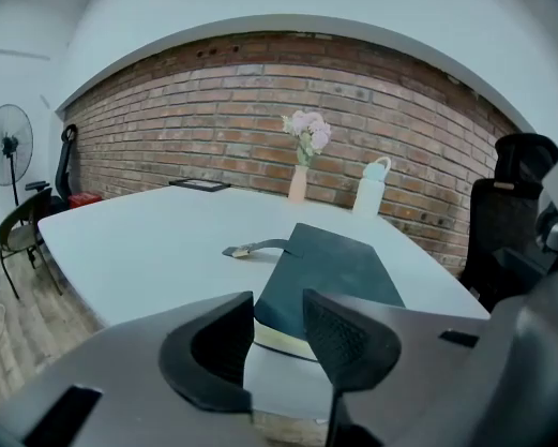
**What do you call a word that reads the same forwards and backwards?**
A word that reads the same in both directions is called a palindrome.

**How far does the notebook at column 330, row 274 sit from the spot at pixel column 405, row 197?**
63 centimeters

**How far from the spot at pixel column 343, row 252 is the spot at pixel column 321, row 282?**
7 centimeters

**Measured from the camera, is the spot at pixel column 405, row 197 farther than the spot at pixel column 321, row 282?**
yes

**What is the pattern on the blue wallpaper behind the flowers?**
It's a brick wall, not blue wallpaper.

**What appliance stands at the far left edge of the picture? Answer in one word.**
Fan

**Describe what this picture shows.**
A gripper reaches over a white table toward a dark, flat, book-like item, with a few other objects on the table and chairs around the room.

